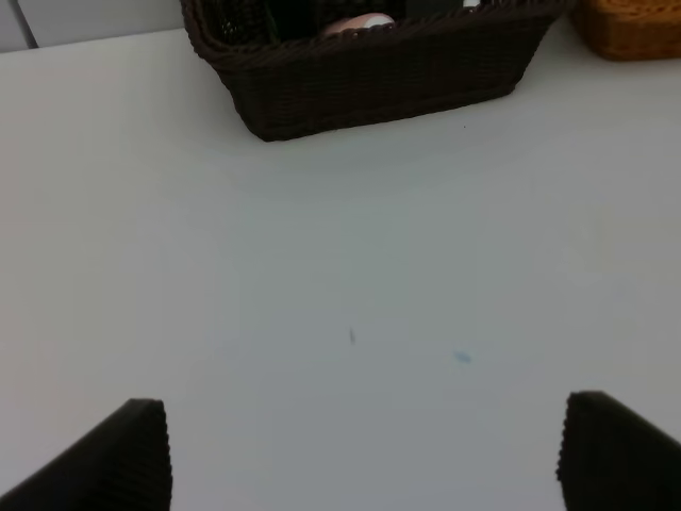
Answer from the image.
> Is the dark basket at pixel (374, 76) within 1 centimeter of the gripper's line of approach? True or false?
False
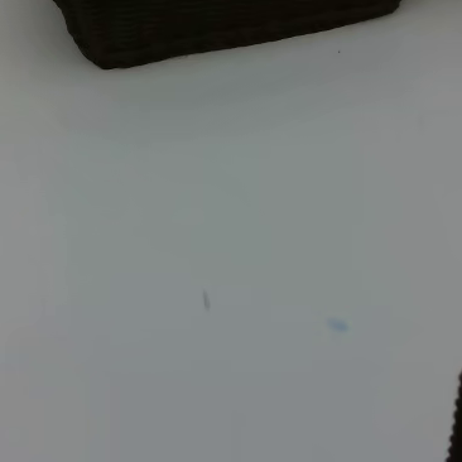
> Is the dark basket at pixel (241, 4) within 1 centimeter of the gripper's line of approach? True or false?
False
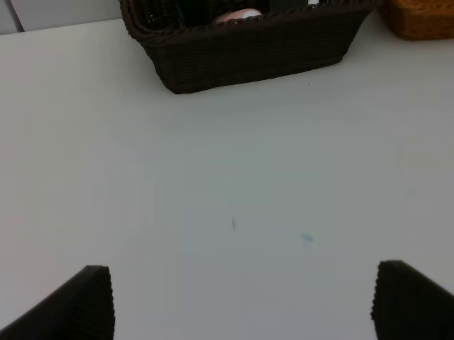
> Is the dark basket at pixel (249, 52) within 1 centimeter of the gripper's line of approach? True or false?
False
